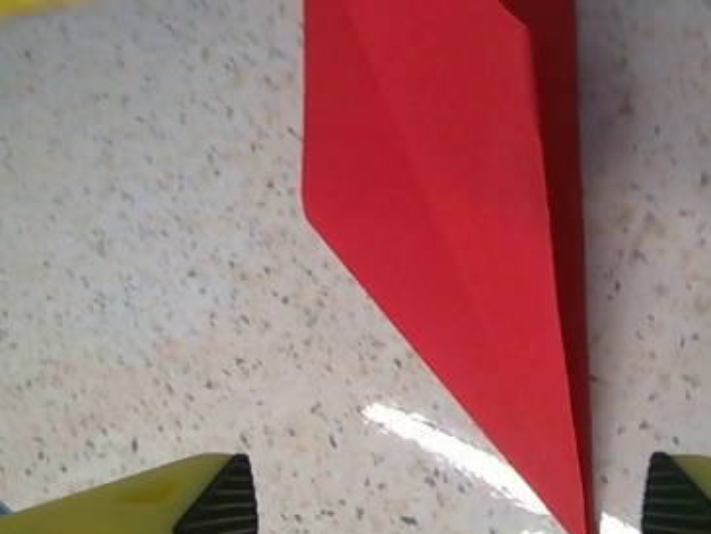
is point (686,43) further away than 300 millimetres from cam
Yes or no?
no
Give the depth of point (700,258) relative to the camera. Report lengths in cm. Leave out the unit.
17.2
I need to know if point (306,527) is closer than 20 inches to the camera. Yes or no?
yes
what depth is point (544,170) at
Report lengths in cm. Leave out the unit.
16.6
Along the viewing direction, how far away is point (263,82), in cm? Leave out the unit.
25.7
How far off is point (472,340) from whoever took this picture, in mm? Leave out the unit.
208
